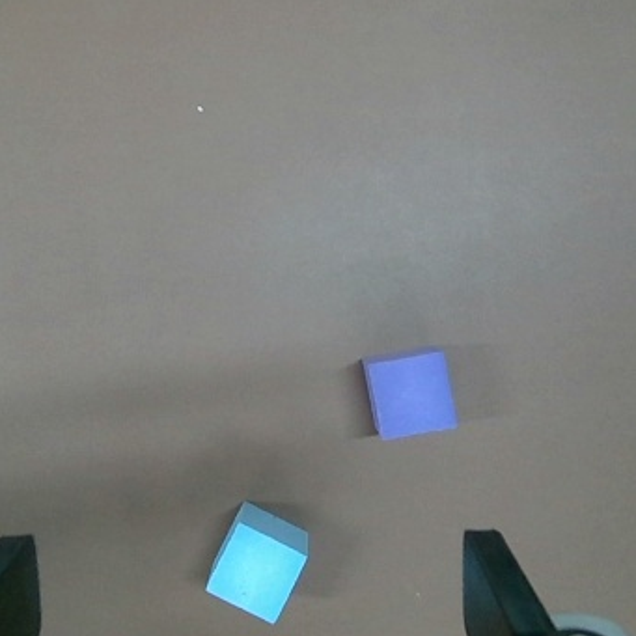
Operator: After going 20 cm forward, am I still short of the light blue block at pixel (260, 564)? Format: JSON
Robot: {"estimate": true}
